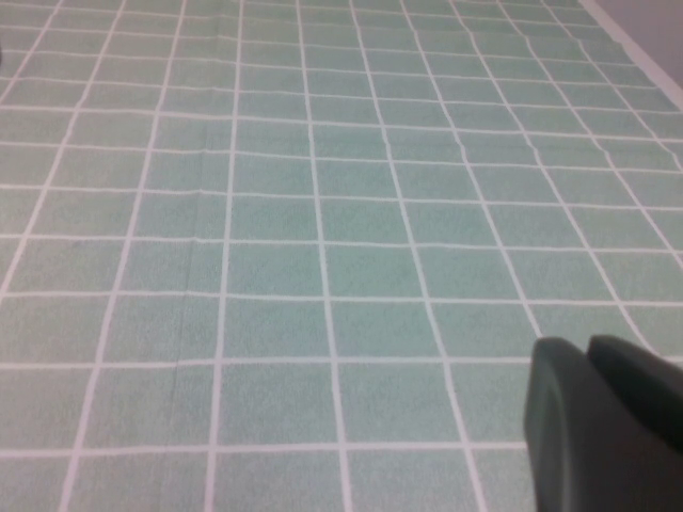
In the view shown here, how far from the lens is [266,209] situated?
0.345 m

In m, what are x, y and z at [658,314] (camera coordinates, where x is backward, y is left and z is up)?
(-0.312, -0.152, -0.021)

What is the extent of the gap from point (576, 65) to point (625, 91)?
48 mm

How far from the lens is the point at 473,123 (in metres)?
0.437

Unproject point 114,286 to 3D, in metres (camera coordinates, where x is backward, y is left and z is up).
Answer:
(-0.293, 0.101, -0.007)

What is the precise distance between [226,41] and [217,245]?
24.0 centimetres

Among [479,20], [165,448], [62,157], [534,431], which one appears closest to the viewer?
[534,431]

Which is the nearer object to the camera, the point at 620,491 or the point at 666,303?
the point at 620,491

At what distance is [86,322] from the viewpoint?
0.276m

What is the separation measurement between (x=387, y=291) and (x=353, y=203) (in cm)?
7.1

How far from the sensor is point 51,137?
378mm

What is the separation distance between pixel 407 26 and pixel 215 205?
11.68 inches

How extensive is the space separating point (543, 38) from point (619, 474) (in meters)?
0.554

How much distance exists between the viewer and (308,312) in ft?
0.957

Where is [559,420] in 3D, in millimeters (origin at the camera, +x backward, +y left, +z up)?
(-94, -32, -22)

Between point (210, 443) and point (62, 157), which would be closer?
point (210, 443)

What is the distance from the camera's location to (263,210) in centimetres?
34.5

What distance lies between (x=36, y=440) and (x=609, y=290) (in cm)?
26.2

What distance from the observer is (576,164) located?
40.9 centimetres

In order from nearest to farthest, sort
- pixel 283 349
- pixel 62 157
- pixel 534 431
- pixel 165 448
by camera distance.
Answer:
pixel 534 431 < pixel 165 448 < pixel 283 349 < pixel 62 157

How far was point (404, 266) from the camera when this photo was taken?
1.055 ft

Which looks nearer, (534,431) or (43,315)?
(534,431)

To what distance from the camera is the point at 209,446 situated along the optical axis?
0.237m
